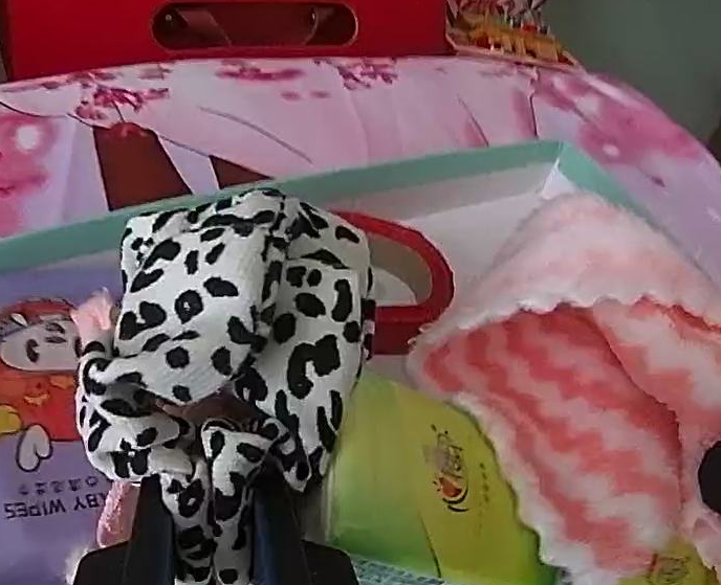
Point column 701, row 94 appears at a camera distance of 53.6in.
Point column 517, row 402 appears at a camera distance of 6.1in.
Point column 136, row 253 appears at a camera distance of 4.5in.
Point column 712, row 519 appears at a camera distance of 5.3in.
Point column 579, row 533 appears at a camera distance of 5.1in.
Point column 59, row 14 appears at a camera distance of 13.0in.
